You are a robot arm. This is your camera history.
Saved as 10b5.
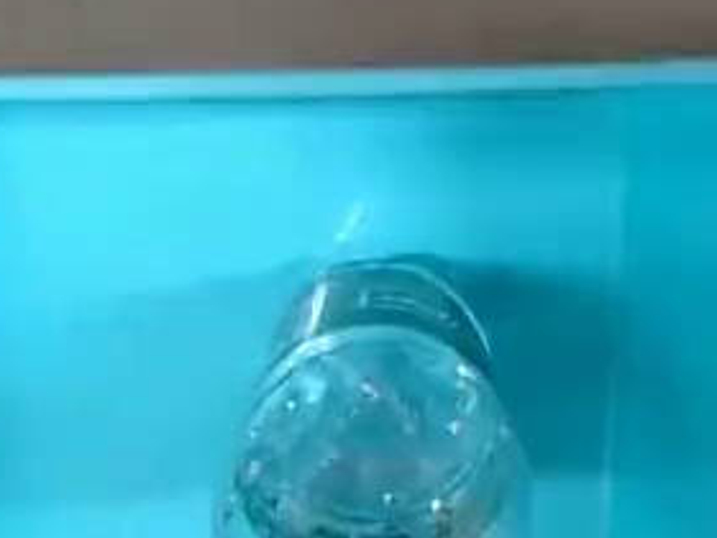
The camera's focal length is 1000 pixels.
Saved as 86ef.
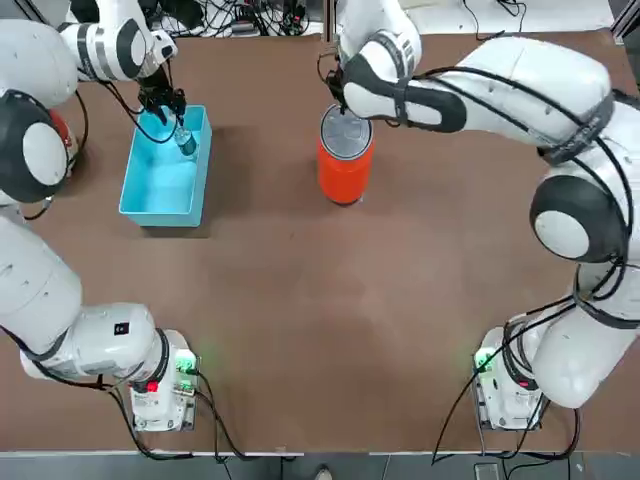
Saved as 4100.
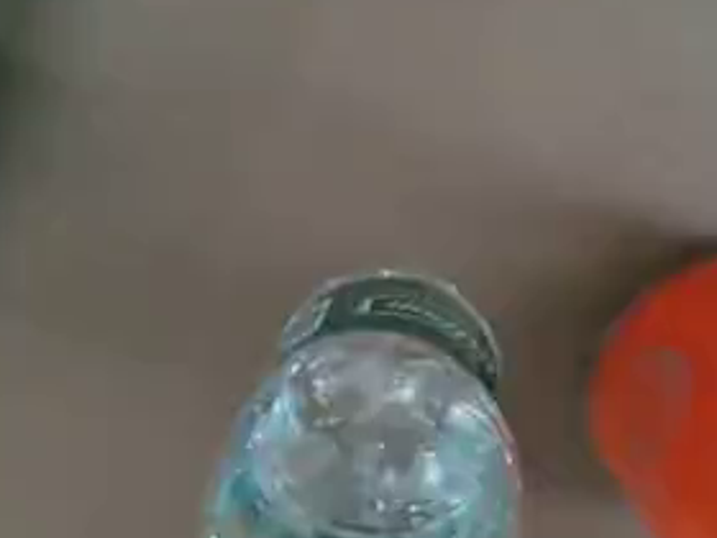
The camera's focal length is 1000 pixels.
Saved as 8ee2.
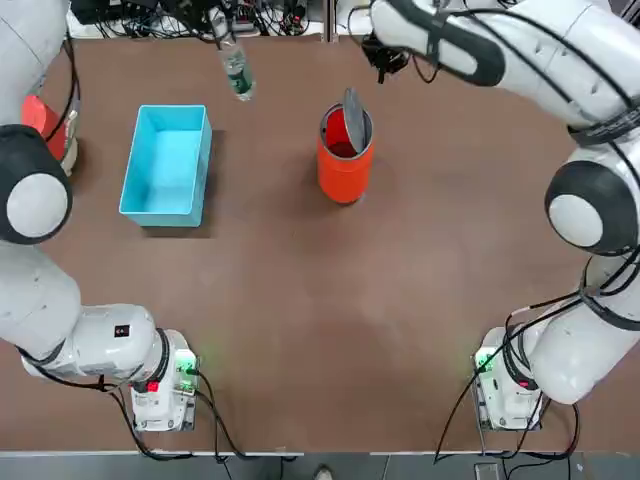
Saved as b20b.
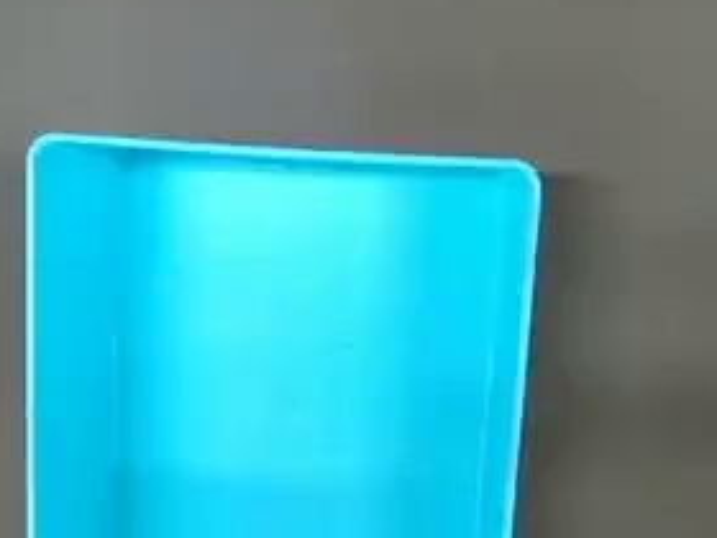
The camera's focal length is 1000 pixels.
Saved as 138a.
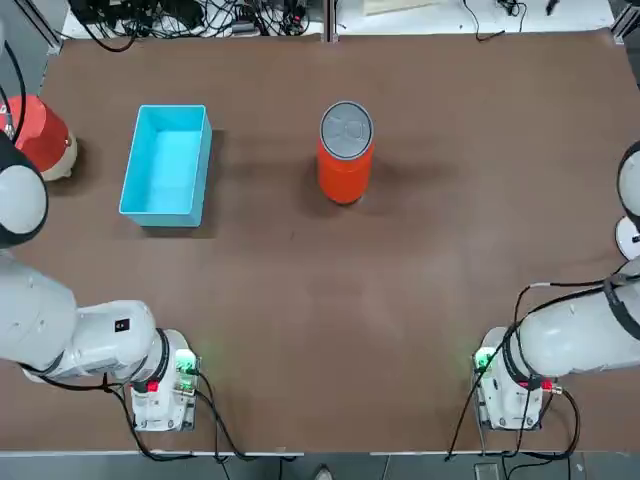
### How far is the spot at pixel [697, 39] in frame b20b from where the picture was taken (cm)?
Along the camera's viewing axis, the spot at pixel [697, 39] in frame b20b is 54 cm out.

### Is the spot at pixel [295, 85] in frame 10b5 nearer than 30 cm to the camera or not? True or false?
true

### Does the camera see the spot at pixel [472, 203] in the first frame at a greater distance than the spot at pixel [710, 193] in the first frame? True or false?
true

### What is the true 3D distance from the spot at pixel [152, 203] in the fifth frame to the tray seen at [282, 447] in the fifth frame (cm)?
In the real scene, the spot at pixel [152, 203] in the fifth frame and the tray seen at [282, 447] in the fifth frame are separated by 16 cm, point to point.

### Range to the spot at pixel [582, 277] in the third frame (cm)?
The camera depth at the spot at pixel [582, 277] in the third frame is 59 cm.

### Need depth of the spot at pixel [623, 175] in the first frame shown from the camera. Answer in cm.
Looking through the camera, the spot at pixel [623, 175] in the first frame shown is about 27 cm away.

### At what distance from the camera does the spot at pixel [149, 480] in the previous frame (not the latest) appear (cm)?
Along the camera's viewing axis, the spot at pixel [149, 480] in the previous frame (not the latest) is 59 cm out.

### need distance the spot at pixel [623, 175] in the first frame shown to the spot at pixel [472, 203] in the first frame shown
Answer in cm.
The distance from the spot at pixel [623, 175] in the first frame shown to the spot at pixel [472, 203] in the first frame shown is 4 cm.

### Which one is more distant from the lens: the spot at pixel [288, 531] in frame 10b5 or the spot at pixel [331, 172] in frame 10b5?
Of the two, the spot at pixel [288, 531] in frame 10b5 and the spot at pixel [331, 172] in frame 10b5, the farther is the spot at pixel [331, 172] in frame 10b5.

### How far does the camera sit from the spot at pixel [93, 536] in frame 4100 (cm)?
From the lens, the spot at pixel [93, 536] in frame 4100 is about 63 cm away.

